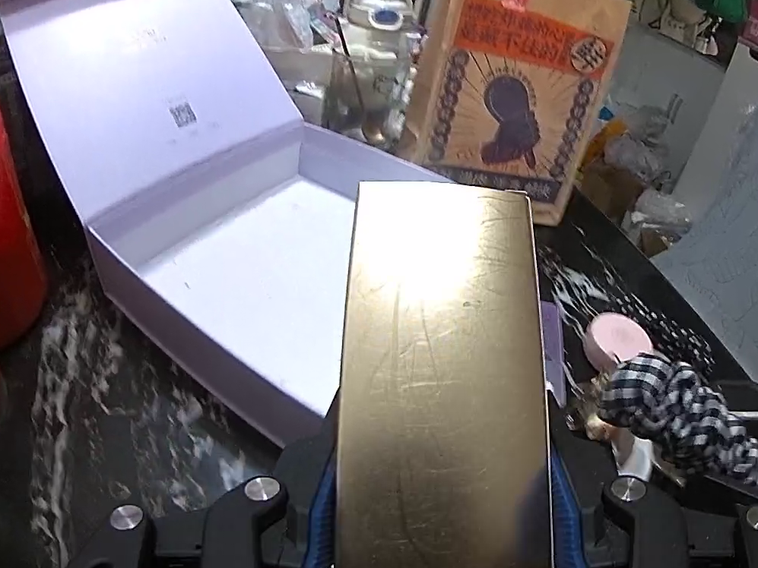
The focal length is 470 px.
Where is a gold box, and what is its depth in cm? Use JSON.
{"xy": [443, 493], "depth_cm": 8.3}
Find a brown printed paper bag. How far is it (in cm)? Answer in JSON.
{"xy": [519, 55], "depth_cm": 33.8}
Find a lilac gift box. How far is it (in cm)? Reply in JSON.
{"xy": [215, 206], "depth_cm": 34.2}
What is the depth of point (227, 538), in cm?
6.2
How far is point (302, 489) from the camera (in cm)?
7.9
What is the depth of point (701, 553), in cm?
6.2
